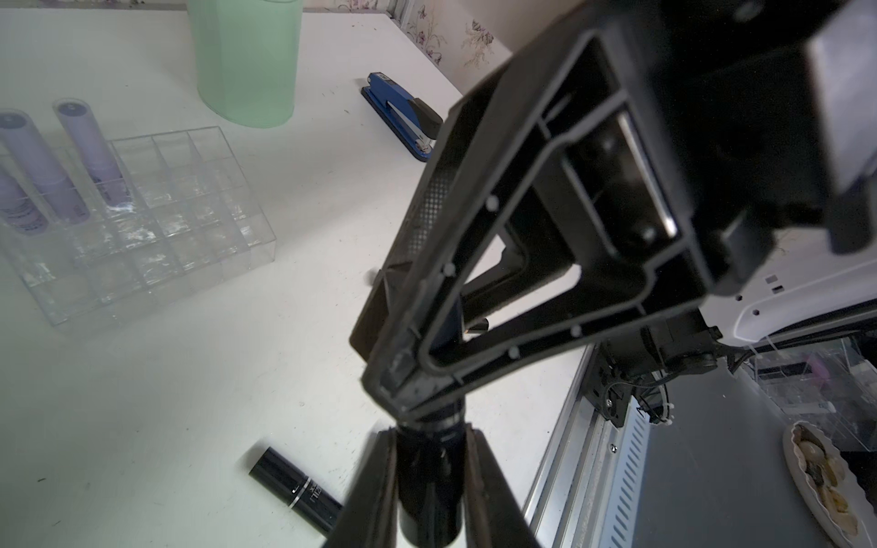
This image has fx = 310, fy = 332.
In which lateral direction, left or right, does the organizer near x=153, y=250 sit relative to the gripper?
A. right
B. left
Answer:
B.
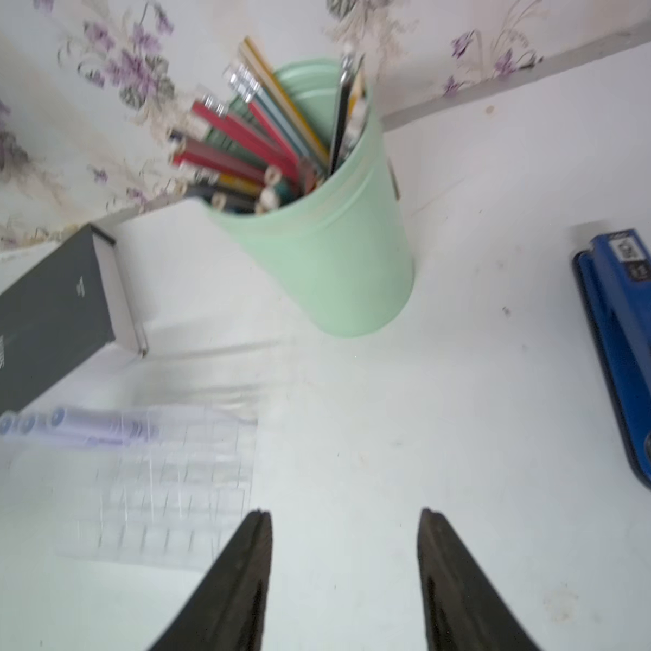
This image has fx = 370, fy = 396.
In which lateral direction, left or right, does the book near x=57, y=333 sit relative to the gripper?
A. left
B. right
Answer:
A.
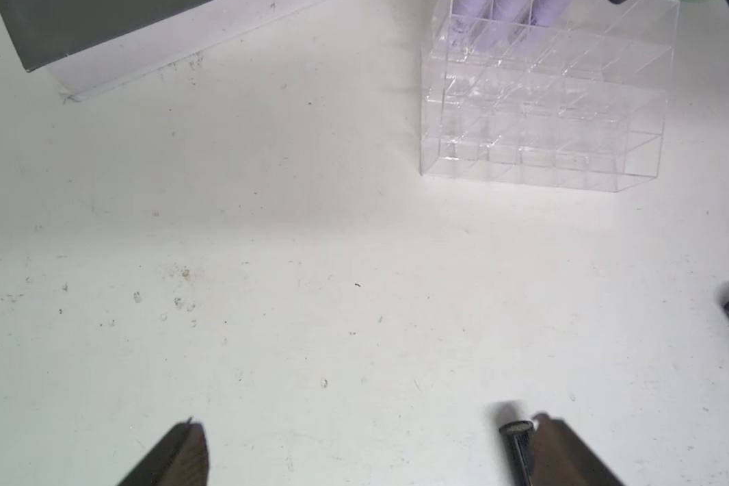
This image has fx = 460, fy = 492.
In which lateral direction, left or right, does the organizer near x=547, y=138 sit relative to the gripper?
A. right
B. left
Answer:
A.
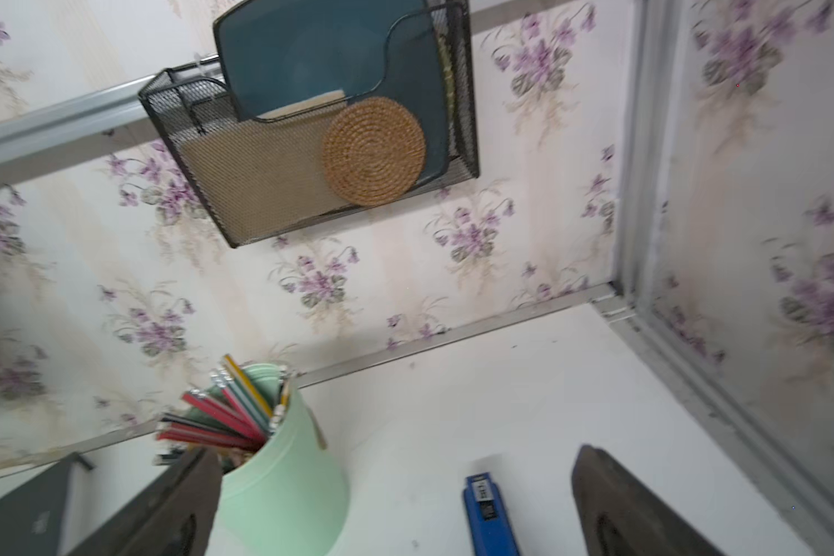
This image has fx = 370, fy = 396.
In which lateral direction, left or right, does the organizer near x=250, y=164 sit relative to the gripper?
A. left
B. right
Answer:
A.
